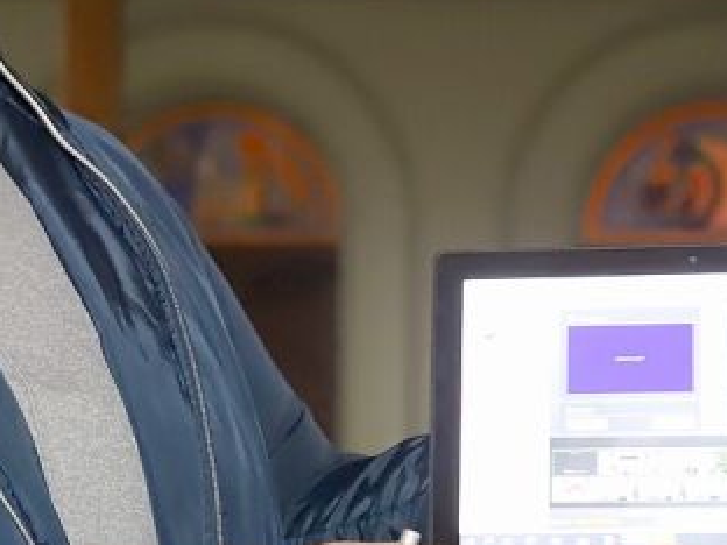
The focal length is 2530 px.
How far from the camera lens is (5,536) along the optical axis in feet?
4.71

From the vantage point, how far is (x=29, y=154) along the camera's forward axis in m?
1.73

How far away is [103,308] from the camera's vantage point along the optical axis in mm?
1635

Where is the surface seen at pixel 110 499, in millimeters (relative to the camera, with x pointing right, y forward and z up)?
(-157, 1573, -142)

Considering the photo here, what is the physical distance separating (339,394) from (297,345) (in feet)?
1.61

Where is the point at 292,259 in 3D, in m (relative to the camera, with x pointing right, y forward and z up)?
(-0.41, 14.62, 0.07)

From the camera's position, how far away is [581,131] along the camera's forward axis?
14.4 m

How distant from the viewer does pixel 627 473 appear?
74.6 inches

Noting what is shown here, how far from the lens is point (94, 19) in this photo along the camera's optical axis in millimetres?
8934

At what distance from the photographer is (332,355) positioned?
14.8 meters

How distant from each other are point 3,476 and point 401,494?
54cm

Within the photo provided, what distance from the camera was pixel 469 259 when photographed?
1.91 metres

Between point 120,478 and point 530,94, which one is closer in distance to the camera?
point 120,478

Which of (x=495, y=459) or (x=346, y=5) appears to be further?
(x=346, y=5)

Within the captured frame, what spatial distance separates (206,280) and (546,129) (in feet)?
41.7

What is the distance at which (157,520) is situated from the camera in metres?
1.59

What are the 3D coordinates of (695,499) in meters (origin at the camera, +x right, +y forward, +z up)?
(0.24, 1.87, -0.16)

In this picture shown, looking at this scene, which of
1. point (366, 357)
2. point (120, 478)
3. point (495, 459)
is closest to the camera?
point (120, 478)

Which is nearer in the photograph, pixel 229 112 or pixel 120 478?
pixel 120 478

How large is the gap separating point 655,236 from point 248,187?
228cm

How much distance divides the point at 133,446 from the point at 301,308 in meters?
13.2

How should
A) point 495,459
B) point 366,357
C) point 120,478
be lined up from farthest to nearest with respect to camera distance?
1. point 366,357
2. point 495,459
3. point 120,478

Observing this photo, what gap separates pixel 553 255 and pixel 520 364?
9 centimetres
